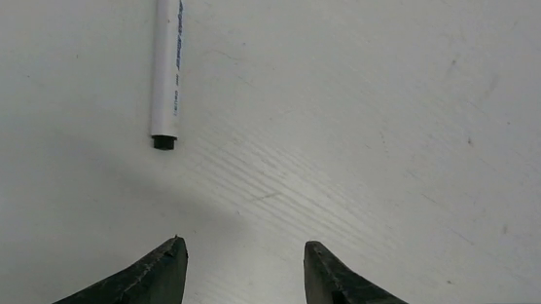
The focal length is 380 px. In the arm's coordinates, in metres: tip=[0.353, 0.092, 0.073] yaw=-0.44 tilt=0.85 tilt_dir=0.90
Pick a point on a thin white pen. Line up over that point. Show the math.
Thin white pen: pixel (167, 57)
Spot straight below the gripper: (220, 230)
Error right in the picture: about -0.027 m
Error up in the picture: about 0.088 m
Picture right, in the arm's axes = (cos(yaw), sin(yaw)) = (cos(-0.44), sin(-0.44)) = (0.905, -0.426)
Picture up, in the arm's axes = (-sin(yaw), cos(yaw)) = (0.426, 0.905)
Move = error right * picture right + error up * picture up = -0.027 * (0.905, -0.426) + 0.088 * (0.426, 0.905) = (0.013, 0.091) m
Target = tip + move = (0.353, 0.092) + (0.013, 0.091) = (0.366, 0.183) m
Distance to move = sqrt(0.013^2 + 0.091^2) = 0.092 m
Lined up to begin with (within 0.02 m)? 0.092 >= 0.02, so no
